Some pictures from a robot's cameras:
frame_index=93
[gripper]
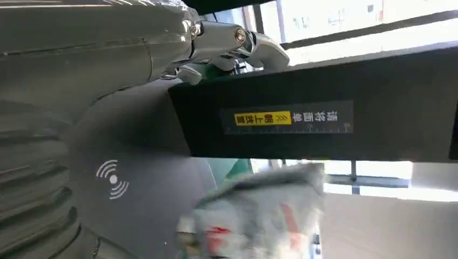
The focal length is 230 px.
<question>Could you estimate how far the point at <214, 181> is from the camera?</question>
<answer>about 47.0cm</answer>
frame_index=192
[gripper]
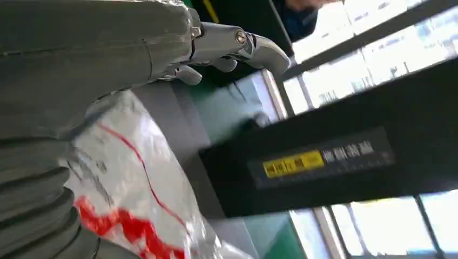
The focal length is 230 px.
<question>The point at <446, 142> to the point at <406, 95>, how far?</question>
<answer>about 5.5cm</answer>
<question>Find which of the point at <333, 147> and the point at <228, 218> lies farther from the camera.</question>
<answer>the point at <228, 218></answer>
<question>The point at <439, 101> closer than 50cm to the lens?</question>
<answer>yes</answer>
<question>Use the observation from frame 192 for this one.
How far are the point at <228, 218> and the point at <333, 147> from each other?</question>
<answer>about 19.4cm</answer>
